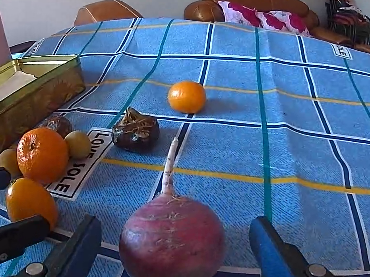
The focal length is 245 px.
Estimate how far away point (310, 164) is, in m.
0.188
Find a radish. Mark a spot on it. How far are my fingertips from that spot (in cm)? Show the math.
Where the fingertips would meet: pixel (176, 221), depth ≈ 12.9 cm
Radish: pixel (171, 246), depth ≈ 9.4 cm
Ahead = object depth − fingertip depth = 9.4 − 12.9 = -3.5 cm
Right of the fingertips ≈ -0.2 cm
Down from the fingertips ≈ 0.1 cm
Total distance = √(ahead² + right² + down²) = √((-3.5)² + (-0.2)² + 0.1²) = 3.5 cm
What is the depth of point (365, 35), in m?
2.530
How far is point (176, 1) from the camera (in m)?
2.361
